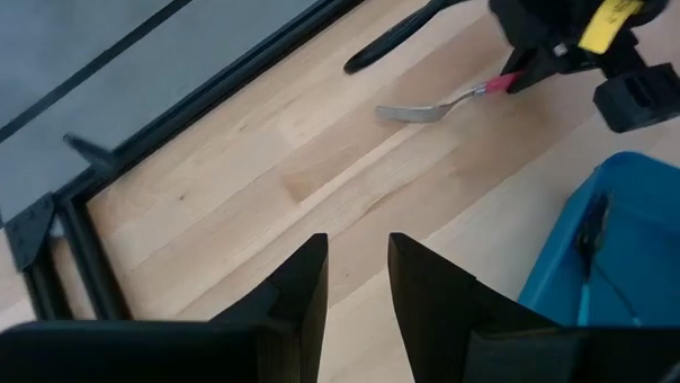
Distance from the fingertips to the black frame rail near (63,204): 38.5 cm.
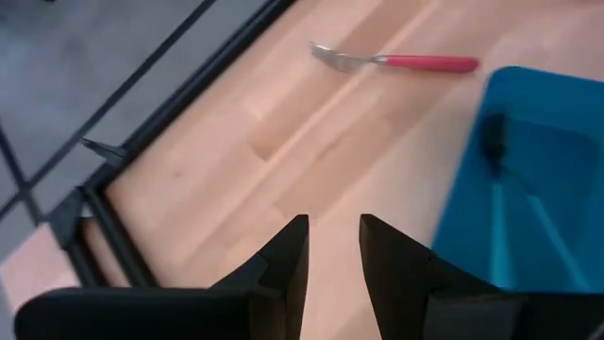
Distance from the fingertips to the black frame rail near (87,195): 41.5 cm.
